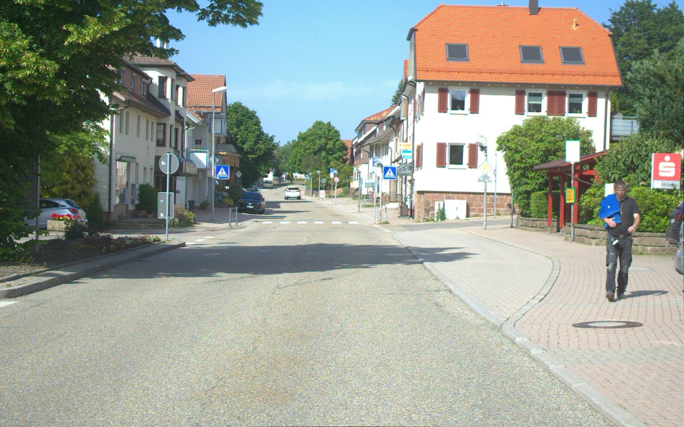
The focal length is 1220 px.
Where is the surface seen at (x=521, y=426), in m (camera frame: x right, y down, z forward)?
(1.23, 1.47, 8.31)

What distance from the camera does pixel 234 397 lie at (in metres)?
9.37

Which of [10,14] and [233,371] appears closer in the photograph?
[233,371]

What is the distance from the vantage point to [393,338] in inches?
534

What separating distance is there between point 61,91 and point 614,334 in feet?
33.1

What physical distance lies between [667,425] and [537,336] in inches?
207

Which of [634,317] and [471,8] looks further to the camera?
[471,8]

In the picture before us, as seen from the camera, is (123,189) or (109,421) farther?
(123,189)

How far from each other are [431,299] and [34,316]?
6.27 metres

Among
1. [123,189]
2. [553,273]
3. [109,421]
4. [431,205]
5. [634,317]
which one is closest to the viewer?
[109,421]

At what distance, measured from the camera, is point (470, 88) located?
6388cm

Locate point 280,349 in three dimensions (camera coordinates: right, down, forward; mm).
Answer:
(-607, 1424, 12464)

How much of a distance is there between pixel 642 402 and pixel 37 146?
585 inches

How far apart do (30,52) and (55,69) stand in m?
0.47

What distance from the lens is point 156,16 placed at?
2021 centimetres

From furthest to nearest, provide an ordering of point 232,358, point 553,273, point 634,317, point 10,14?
point 553,273
point 10,14
point 634,317
point 232,358

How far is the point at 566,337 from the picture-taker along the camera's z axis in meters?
13.6

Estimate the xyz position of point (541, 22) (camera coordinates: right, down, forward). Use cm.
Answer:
(1121, -1029, 6784)

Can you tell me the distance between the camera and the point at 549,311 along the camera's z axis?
54.5 ft

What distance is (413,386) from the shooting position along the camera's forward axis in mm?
9954

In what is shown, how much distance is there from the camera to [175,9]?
2043cm

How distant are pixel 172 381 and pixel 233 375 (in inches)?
23.2

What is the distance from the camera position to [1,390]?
9.79 metres
